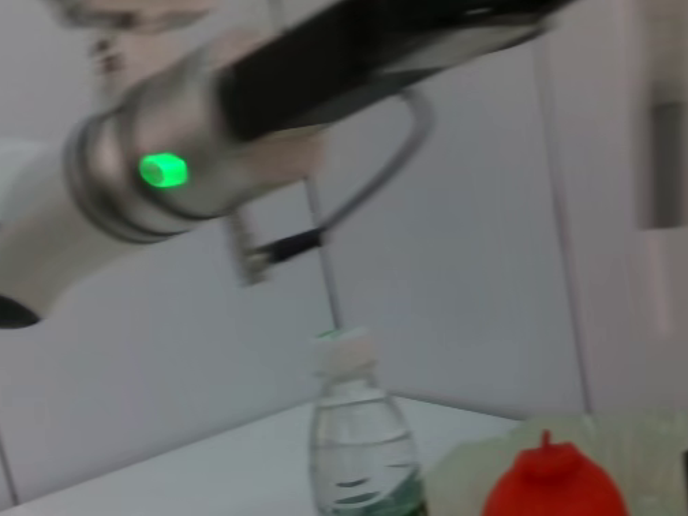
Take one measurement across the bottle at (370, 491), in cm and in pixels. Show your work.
Actual size ≈ 5.7 cm
Opposite edges: (315, 502), (422, 482)
Size in pixels = √((422 - 315)² + (502 - 482)²) = 109 px
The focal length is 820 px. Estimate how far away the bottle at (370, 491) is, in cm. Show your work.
Depth = focal length × actual size / size in pixels = 820 × 5.7 / 109 = 42.9 cm
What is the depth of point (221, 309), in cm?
96.6
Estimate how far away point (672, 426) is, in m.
0.572
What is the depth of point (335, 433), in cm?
42.5
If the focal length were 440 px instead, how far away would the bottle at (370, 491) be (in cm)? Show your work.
Depth = focal length × actual size / size in pixels = 440 × 5.7 / 109 = 23.0 cm
